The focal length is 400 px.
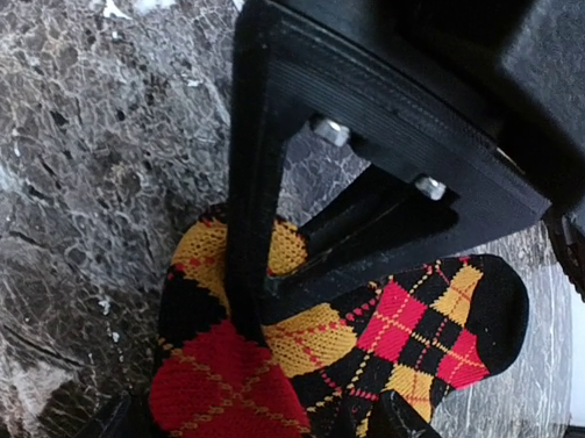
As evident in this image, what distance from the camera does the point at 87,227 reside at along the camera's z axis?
0.090m

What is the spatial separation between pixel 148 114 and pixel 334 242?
0.204 ft

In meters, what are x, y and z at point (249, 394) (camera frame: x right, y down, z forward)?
(-0.009, 0.038, 0.081)

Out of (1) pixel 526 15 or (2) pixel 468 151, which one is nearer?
(1) pixel 526 15

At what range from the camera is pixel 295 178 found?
0.456ft

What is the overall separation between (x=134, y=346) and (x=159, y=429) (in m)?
0.029

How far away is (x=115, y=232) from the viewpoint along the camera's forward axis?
95 mm

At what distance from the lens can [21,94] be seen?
3.17 inches

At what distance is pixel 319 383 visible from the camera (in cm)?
12.3

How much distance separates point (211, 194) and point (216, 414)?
0.064 meters

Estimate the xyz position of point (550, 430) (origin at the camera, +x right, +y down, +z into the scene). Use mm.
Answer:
(360, 280, 414)

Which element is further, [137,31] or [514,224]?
[137,31]

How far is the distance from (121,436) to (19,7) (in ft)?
0.370

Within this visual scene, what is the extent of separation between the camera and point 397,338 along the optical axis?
6.35 inches

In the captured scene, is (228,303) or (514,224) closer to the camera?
(514,224)

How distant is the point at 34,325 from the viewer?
78mm

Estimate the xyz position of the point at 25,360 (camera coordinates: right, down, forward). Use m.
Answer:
(-0.063, 0.034, 0.075)

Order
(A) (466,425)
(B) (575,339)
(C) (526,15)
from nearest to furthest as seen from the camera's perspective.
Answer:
(C) (526,15) → (A) (466,425) → (B) (575,339)

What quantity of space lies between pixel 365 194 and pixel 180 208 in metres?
0.051

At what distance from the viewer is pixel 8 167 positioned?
0.078m

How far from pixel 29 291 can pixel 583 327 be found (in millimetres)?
694

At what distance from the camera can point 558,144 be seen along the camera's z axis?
0.124ft

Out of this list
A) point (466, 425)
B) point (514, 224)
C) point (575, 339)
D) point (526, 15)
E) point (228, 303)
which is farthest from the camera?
point (575, 339)
